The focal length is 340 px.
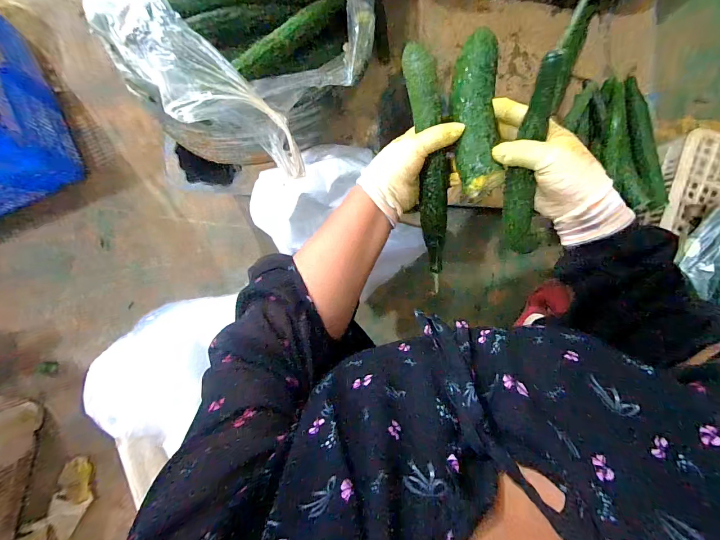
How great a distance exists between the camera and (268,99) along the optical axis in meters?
0.50

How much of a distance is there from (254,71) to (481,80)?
29.4 centimetres

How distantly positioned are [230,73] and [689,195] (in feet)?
2.92

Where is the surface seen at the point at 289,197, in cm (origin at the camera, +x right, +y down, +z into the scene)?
(-12.5, -13.2, 62.7)

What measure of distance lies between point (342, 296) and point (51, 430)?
2.986ft

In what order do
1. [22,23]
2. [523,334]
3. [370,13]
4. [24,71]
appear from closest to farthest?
[523,334] → [370,13] → [24,71] → [22,23]

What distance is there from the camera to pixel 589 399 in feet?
0.71

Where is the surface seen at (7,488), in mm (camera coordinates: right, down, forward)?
(-718, 445, 750)

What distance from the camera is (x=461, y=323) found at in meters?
0.29

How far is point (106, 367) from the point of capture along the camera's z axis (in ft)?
2.10

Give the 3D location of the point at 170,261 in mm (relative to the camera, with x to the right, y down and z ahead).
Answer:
(-454, -23, 853)

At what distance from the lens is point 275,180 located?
64.3 centimetres

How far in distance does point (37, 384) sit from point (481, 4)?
4.187ft

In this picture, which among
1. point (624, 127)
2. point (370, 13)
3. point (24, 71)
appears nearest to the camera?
point (370, 13)

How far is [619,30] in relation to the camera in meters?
0.69

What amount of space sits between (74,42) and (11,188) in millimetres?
420

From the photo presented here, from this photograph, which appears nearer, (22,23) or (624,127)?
(624,127)

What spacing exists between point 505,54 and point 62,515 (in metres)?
1.40

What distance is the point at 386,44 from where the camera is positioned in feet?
2.20

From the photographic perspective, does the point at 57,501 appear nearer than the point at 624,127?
No

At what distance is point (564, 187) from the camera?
11.95 inches

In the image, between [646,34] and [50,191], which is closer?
[646,34]

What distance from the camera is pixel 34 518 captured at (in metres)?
0.79
